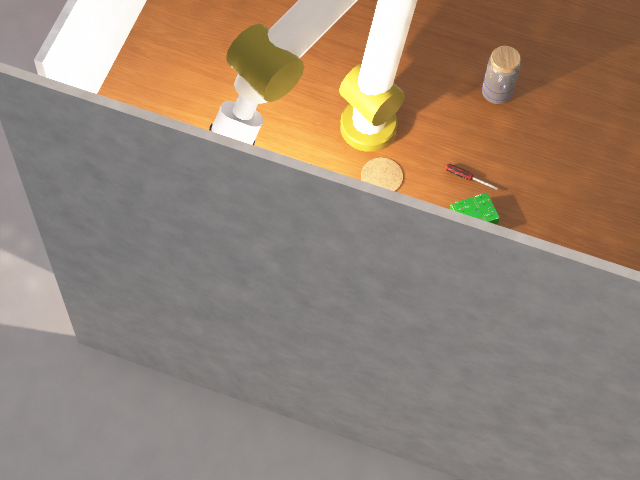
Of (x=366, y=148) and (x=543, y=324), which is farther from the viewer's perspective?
(x=366, y=148)

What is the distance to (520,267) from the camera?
8.106 ft

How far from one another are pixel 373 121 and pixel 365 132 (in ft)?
0.35

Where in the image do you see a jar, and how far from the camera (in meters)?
(501,74), 3.066 meters

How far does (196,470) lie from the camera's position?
3.59 metres

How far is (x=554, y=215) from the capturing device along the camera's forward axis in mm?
3043

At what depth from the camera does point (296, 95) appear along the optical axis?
3175mm

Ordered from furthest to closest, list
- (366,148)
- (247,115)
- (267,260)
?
(366,148), (267,260), (247,115)

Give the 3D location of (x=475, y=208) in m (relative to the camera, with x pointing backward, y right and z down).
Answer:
(-3.013, 0.353, -0.072)

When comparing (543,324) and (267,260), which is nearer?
(543,324)

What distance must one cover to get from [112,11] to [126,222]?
0.52 metres

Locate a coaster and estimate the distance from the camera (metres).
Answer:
(382, 173), 3.078 metres

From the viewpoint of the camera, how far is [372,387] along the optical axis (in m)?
3.25

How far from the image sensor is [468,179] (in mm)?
3070

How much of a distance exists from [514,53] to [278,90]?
2.565ft

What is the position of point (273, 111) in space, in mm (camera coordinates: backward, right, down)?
(-3153, -111, -306)

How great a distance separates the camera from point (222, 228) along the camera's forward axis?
277.8cm

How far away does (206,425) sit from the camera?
3.65m

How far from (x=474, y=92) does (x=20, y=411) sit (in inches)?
60.05
